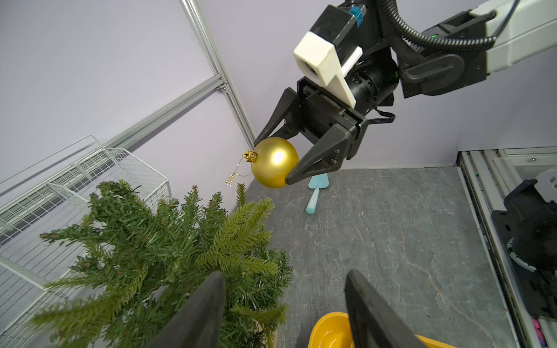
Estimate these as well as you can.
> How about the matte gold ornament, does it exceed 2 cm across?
yes
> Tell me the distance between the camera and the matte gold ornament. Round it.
21 cm
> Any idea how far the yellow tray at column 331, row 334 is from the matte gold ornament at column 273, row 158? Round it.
34 cm
